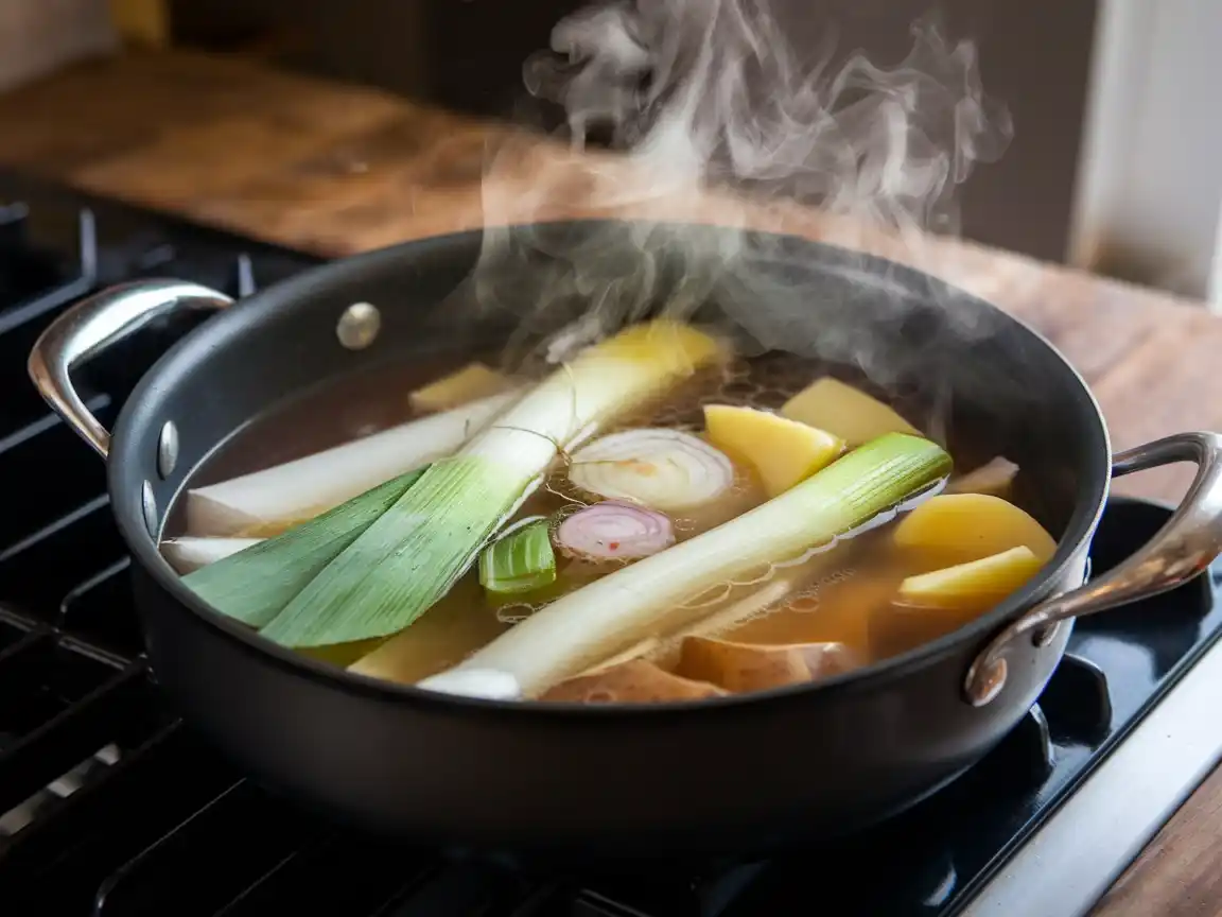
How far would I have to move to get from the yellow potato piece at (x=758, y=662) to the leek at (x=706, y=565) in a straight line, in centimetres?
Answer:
They're about 8.2 cm apart.
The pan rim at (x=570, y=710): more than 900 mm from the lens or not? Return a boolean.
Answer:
false
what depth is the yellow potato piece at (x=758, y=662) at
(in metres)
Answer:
Around 0.674 m.
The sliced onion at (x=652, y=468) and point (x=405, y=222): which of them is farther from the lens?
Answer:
Point (x=405, y=222) is further.
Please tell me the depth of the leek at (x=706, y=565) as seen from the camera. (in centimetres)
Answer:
It's about 75.2 cm away.
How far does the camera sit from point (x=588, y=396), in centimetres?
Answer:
Roughly 84.4 cm.
